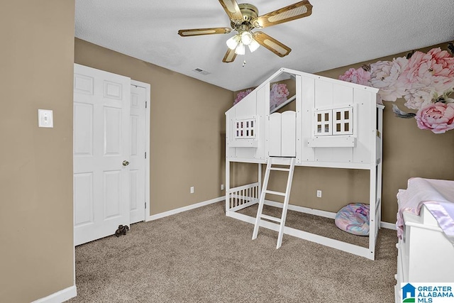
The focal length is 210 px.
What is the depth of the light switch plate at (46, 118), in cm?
142.3
